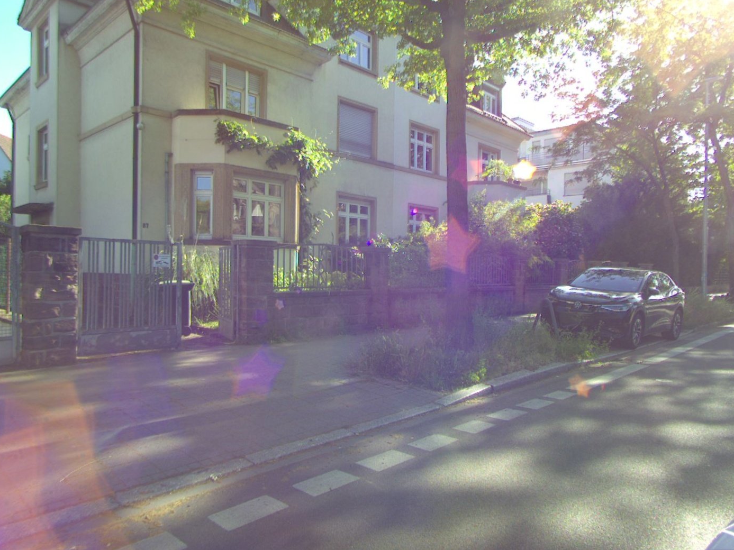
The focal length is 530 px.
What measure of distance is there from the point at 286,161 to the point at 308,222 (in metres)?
2.41

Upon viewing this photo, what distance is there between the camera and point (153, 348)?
8.09 m

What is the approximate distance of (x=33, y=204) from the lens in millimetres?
14756

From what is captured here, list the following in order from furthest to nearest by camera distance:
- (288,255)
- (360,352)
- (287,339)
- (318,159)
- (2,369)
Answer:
(318,159), (288,255), (287,339), (360,352), (2,369)

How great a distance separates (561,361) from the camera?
8.63 metres

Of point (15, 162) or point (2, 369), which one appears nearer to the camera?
point (2, 369)

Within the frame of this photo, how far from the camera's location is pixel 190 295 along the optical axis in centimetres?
1160

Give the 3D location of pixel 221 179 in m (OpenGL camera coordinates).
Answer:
(-3.70, 2.35, -12.99)

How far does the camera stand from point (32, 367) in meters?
6.45

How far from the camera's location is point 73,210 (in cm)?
1532

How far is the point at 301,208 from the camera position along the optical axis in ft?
54.2

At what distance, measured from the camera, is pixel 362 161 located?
1876cm

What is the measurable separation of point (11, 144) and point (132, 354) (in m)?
18.3

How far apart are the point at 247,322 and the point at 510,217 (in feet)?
52.3

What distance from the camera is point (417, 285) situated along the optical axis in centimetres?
1303

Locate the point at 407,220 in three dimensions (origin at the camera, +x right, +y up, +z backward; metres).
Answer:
(1.54, 2.06, -20.73)

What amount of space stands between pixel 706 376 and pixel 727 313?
12.3 m

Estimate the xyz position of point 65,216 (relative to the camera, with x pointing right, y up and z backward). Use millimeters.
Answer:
(-9149, 1720, -15136)

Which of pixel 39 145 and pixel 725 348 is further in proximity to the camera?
pixel 39 145

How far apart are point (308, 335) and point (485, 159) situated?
18070 millimetres

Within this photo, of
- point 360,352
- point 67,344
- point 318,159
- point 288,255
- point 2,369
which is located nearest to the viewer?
point 2,369

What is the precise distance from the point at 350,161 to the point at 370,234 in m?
2.68

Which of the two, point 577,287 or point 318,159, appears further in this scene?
point 318,159
